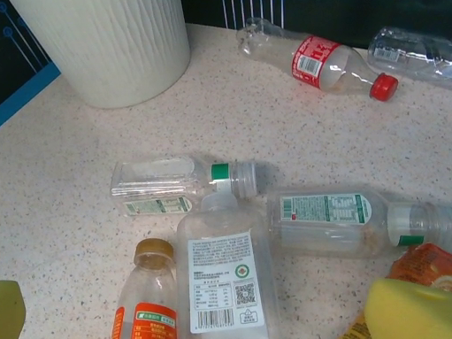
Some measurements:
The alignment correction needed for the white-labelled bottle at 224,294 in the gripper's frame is 29 millimeters right and 152 millimeters down.
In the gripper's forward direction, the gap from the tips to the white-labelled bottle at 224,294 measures 147 millimeters.
